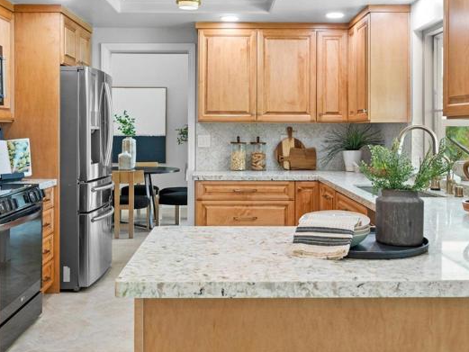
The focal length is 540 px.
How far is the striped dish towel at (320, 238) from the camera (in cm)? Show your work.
Edge pixels: (292, 235), (353, 235)
True size ≈ 20.1 cm
Apparent size = 353 − 292 = 61 px
Distance = focal length × true size ÷ apparent size = 540 × 20.1 ÷ 61 = 177.9 cm
